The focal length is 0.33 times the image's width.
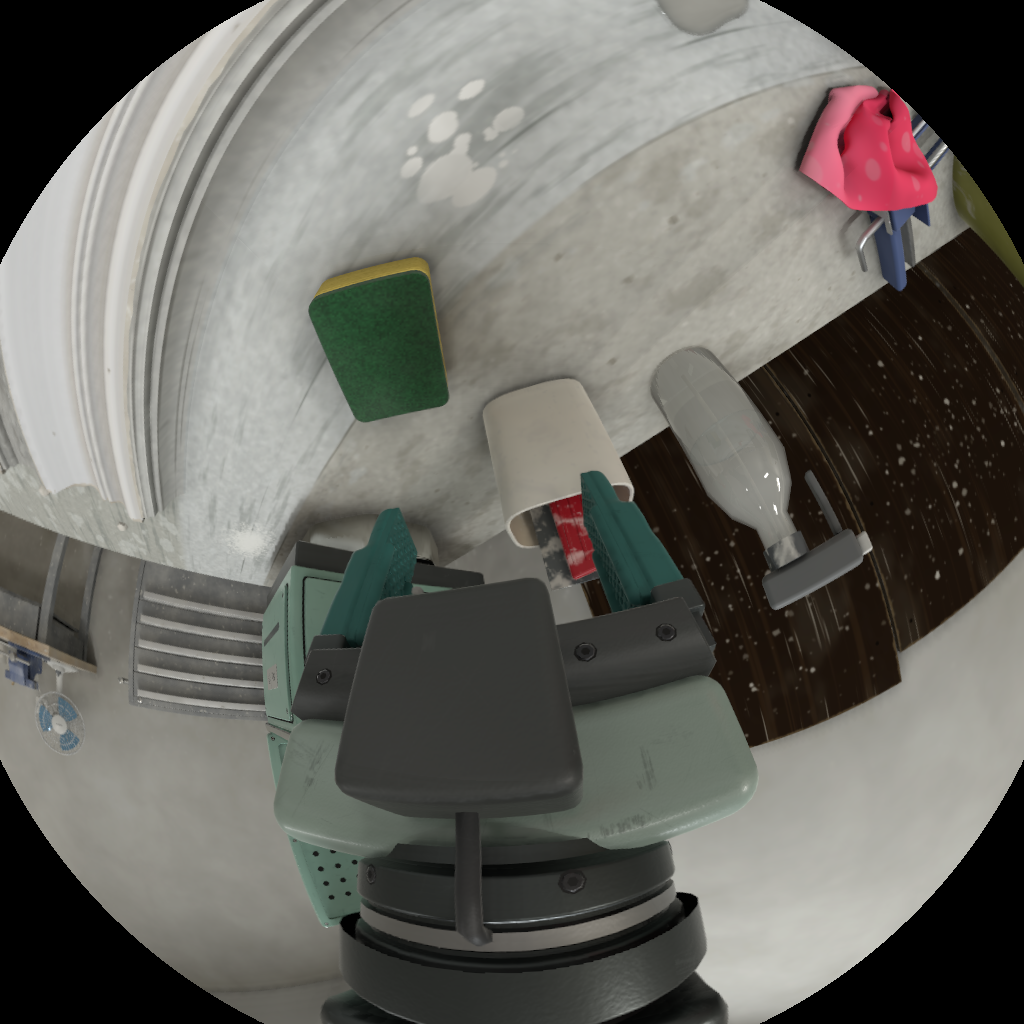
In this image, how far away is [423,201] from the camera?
0.394ft

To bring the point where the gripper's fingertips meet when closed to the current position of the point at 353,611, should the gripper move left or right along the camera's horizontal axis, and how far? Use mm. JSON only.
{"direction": "left", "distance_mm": 42}

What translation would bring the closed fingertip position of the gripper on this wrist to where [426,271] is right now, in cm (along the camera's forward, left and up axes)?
(-1.6, 3.5, 12.4)

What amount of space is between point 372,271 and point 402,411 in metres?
0.09

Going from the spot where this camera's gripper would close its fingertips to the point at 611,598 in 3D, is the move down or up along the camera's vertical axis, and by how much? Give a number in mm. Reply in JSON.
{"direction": "down", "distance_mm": 29}

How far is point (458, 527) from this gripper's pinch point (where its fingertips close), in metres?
0.28

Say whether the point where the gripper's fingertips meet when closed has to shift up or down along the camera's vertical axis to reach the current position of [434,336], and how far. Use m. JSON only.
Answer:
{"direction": "up", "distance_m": 0.097}

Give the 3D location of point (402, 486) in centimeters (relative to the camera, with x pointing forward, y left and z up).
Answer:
(33.3, 11.0, 2.6)

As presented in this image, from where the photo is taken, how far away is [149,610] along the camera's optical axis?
0.73 m

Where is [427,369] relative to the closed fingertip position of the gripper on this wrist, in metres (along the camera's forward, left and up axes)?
(0.028, 0.041, 0.085)

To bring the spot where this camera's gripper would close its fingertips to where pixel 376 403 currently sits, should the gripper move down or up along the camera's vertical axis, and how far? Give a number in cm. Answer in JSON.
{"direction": "up", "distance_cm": 7.0}

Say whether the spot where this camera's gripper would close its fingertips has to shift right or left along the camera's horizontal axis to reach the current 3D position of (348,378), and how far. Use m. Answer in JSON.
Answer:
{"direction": "left", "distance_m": 0.087}

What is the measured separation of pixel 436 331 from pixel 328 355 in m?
0.06

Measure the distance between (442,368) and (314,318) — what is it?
0.08 metres

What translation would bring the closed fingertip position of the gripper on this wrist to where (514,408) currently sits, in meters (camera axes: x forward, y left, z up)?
(0.085, -0.010, 0.077)

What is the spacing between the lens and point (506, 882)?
0.03 meters

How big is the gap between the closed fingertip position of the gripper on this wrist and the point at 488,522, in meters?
0.28

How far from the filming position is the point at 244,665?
0.96 metres

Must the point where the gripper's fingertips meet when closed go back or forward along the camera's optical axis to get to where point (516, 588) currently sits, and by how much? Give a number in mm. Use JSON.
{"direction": "back", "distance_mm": 104}

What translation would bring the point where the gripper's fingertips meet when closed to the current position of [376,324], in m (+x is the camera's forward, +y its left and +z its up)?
(-0.007, 0.062, 0.099)
